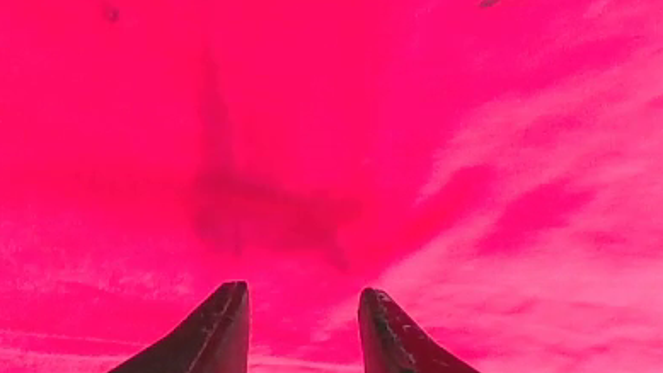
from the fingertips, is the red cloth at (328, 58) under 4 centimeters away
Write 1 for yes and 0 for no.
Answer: 0
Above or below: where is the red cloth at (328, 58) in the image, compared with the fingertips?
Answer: above
